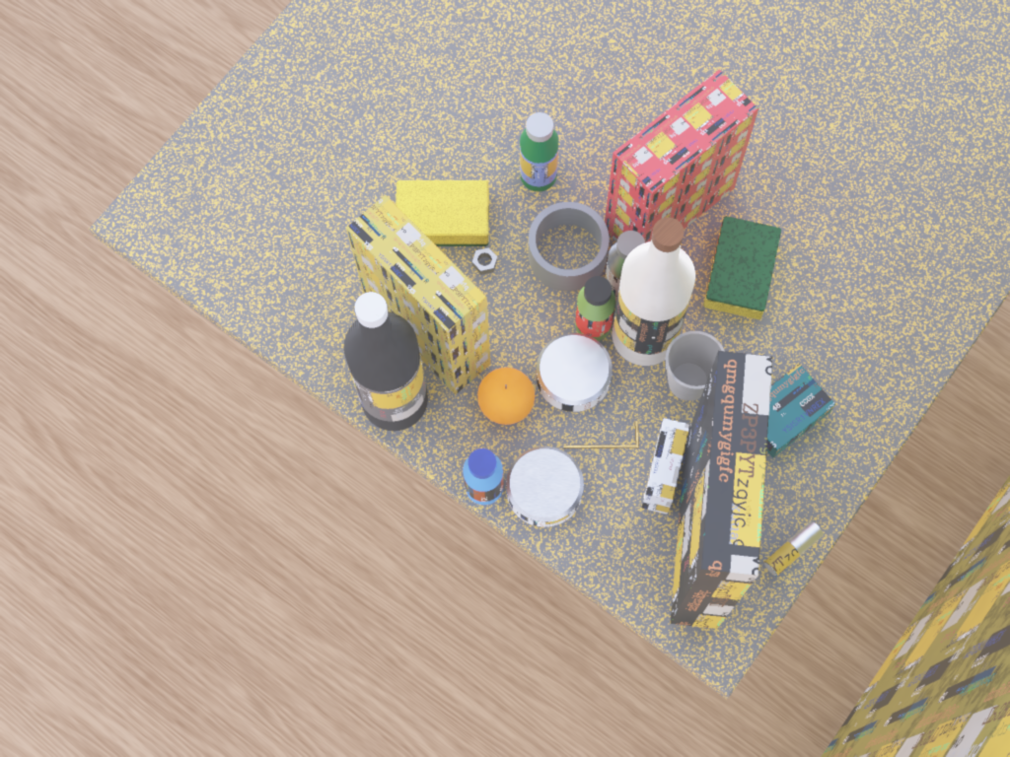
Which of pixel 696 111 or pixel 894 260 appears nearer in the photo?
pixel 696 111

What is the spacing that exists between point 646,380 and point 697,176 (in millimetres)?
241

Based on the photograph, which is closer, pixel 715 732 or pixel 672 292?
pixel 672 292

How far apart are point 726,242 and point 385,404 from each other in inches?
17.41

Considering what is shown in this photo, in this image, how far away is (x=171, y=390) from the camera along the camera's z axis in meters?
2.599

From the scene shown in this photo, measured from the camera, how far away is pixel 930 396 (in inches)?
70.56

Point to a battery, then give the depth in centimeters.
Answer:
(793, 548), 172.0 centimeters

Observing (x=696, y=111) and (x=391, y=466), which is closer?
(x=696, y=111)

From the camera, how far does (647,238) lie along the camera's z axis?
177.5cm

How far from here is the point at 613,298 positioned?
5.702 ft

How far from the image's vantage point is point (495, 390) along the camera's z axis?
1739 mm

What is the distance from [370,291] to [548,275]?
0.205m

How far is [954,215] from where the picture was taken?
1.859m

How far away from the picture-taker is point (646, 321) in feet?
5.477

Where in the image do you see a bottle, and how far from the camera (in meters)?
[653,296], 1.616 meters

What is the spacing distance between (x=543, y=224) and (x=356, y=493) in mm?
850

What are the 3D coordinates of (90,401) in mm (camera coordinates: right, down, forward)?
(-679, 38, 2595)

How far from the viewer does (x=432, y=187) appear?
6.032ft

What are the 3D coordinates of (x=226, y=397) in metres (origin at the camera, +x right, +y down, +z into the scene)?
(-0.456, 0.032, 2.594)
